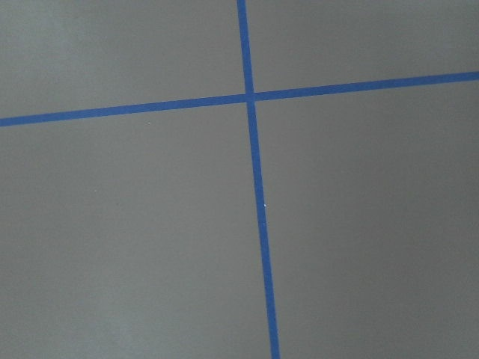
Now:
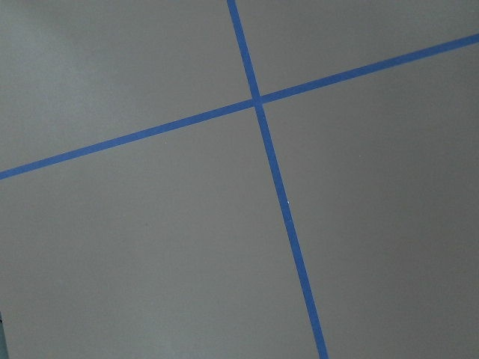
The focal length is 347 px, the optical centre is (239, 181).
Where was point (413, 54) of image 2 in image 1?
[412, 78]
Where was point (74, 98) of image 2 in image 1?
[57, 58]
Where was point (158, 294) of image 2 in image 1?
[118, 276]
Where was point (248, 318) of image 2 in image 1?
[207, 311]
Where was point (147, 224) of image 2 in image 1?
[117, 204]
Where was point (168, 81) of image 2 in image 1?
[161, 58]
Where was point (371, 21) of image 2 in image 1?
[378, 37]
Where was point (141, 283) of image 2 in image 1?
[102, 262]
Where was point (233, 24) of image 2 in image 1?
[238, 11]
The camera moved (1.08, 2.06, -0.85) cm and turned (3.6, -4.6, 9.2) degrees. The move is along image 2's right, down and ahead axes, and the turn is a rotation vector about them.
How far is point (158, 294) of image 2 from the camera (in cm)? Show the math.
Same point in image 1: (118, 276)
Lens distortion: small
With the camera's turn undone = (118, 276) rotated by (-3.6, 4.6, -9.2) degrees = (164, 313)
Parallax in y = 313 - 294 = 19 px
Pixels from centre = 313 - 181 = 132 px
Depth = (focal length × move down - pixels from centre × move ahead) / parallax = (347 × 2.06 - 132 × (-0.85)) / 19 = (714.82 - (-112.2)) / 19 = 827.02 / 19 = 43.5 cm
